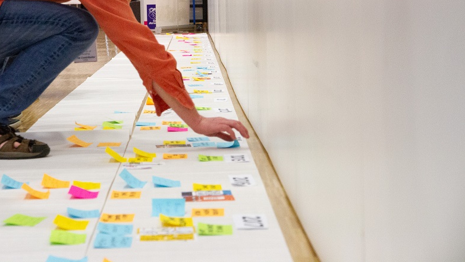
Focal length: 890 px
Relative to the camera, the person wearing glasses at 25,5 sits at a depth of 249 centimetres.
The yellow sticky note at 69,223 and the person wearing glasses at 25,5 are 76 centimetres apart.
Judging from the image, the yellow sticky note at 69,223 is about 8 centimetres long.
